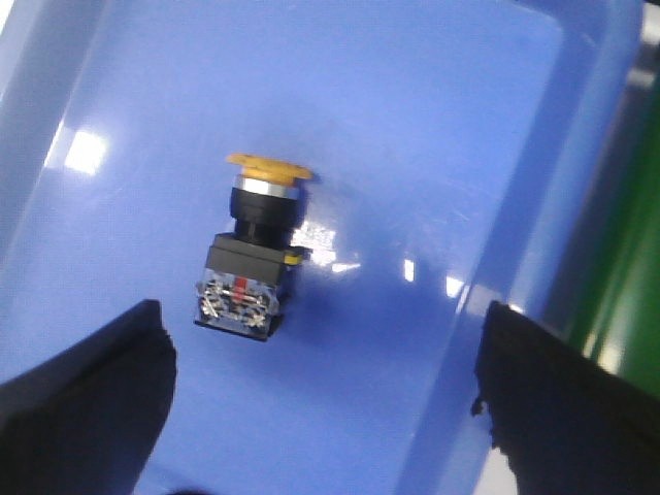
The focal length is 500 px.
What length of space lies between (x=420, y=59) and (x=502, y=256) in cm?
9.5

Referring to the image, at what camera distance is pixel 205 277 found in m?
0.197

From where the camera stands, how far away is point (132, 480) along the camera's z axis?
9.2 cm

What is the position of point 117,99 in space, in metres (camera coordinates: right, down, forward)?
(-0.102, -0.059, 0.242)

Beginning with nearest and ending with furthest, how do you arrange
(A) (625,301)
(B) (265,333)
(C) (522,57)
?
(A) (625,301), (B) (265,333), (C) (522,57)

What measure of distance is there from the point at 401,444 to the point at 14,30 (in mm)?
245

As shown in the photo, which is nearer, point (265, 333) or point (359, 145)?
point (265, 333)

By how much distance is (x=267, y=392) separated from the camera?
0.759 feet

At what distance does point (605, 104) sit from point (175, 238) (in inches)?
7.50

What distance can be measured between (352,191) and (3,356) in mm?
184

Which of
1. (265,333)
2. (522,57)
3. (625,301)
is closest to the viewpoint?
(625,301)

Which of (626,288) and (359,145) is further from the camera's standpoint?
(359,145)

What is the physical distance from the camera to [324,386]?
0.229m

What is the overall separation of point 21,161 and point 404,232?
178mm

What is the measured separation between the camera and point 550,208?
19.7 cm

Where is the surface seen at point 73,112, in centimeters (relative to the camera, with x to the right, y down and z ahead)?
(-12.3, -5.3, 24.3)

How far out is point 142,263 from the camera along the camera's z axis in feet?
0.784

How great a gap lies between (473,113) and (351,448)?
15.8 cm

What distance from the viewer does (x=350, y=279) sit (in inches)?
9.01

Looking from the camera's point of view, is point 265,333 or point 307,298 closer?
point 265,333

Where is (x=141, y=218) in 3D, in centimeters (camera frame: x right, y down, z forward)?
(-8.9, -0.3, 23.9)

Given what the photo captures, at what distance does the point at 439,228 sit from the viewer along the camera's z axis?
22.4cm

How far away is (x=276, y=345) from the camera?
0.232 metres
